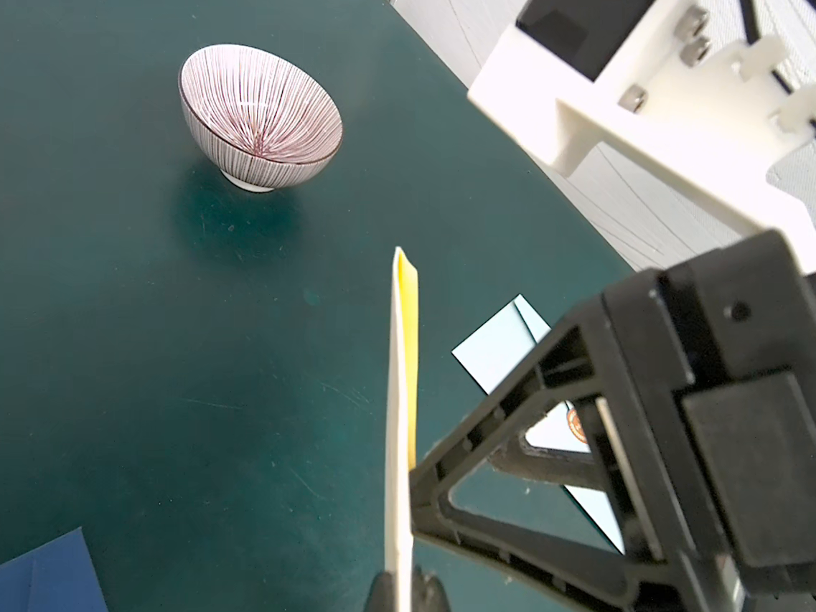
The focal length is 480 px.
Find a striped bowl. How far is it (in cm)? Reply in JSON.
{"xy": [261, 113], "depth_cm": 37.8}
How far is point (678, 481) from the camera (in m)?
0.10
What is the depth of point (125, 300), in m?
0.28
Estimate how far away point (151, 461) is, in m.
0.24
